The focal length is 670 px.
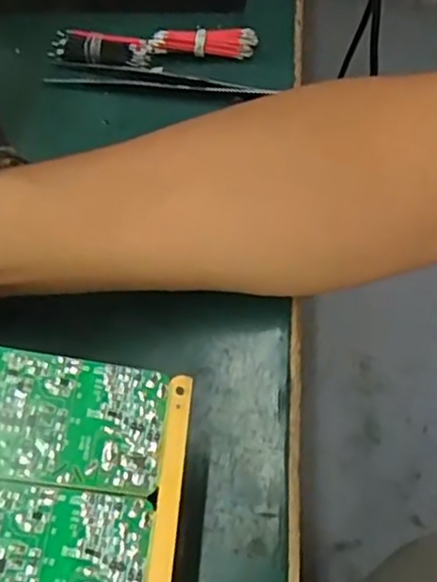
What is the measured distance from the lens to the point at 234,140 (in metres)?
0.246

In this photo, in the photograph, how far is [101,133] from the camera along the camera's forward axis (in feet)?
1.090

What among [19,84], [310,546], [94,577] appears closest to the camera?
[94,577]

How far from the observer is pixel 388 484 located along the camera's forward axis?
101.1 cm

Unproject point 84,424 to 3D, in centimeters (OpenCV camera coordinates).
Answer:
(-4.0, 3.9, 20.0)

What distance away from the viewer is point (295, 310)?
0.916ft

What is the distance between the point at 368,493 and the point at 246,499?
2.677 feet

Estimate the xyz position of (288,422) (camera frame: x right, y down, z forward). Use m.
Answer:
(0.027, 0.050, 0.262)

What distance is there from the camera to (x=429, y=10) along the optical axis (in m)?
1.488

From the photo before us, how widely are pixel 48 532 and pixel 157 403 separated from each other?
0.152 ft

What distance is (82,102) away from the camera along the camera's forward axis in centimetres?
34.0

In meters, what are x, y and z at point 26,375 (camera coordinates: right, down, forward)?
(-0.057, 0.025, 0.201)

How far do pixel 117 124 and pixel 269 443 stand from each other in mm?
175

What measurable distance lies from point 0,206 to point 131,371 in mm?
75

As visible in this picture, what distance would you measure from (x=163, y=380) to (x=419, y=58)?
1.521 metres

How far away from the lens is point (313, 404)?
3.446ft

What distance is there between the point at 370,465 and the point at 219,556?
32.67 inches

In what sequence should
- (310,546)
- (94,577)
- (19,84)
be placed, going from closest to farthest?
(94,577)
(19,84)
(310,546)

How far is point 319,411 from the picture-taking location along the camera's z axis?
1.049m

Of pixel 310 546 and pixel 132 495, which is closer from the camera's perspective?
pixel 132 495

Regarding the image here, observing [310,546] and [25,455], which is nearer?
[25,455]

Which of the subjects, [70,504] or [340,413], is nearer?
[70,504]

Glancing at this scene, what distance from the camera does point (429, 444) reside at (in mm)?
1023
